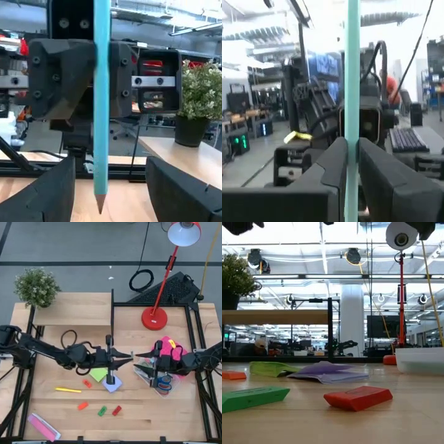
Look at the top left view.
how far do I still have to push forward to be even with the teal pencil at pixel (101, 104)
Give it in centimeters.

1.1

